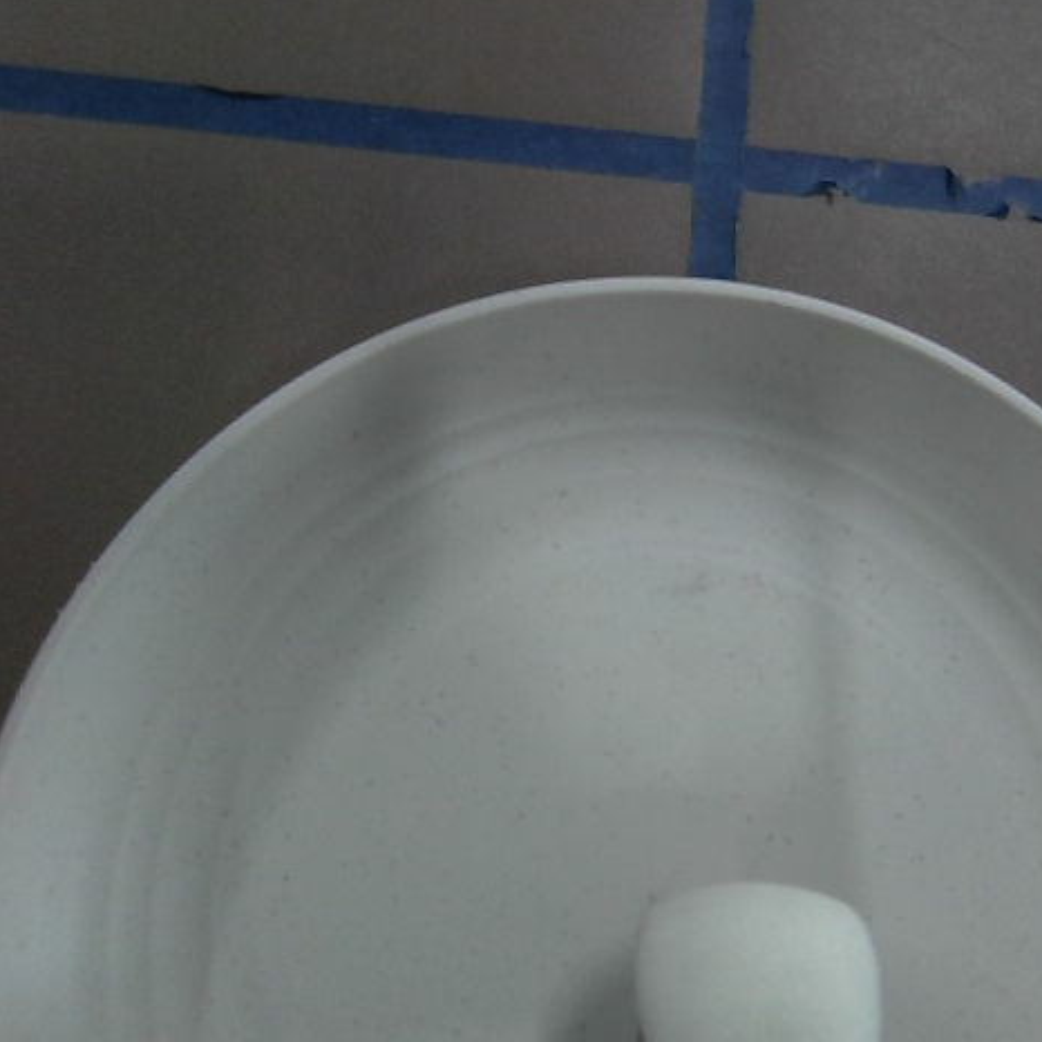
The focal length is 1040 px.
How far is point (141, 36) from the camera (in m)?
0.21
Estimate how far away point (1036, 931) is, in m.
0.18
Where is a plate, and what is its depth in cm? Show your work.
Location: (593, 600)
Edges: (642, 280), (642, 911)
Span in pixels = 911 − 280 = 631 px
Actual span ≈ 10.5 cm
Depth = focal length × actual span / span in pixels = 1040 × 10.5 / 631 = 17.3 cm
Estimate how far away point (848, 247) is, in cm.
20.8
